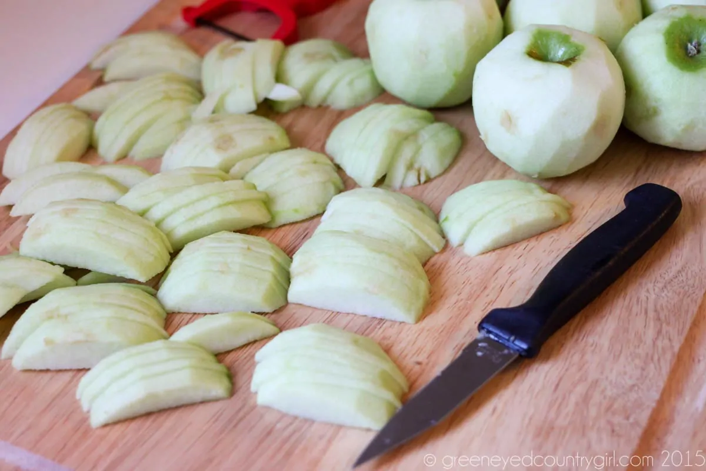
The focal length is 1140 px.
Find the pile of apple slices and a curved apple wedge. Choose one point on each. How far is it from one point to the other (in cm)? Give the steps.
Pile of apple slices: pixel (328, 376), depth ~ 46.3 cm
Curved apple wedge: pixel (81, 342), depth ~ 48.6 cm
Offset across the image ~ 10.6 cm
Depth offset = 48.6 - 46.3 = 2.3 cm
Total distance = sqrt(offset across the image**2 + depth offset**2) = sqrt(10.6**2 + 2.3**2) = 10.8 cm
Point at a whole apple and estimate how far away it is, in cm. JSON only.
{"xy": [548, 99], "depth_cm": 53.1}
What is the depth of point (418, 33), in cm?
58.7
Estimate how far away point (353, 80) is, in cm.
63.7
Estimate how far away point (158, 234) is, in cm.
53.5
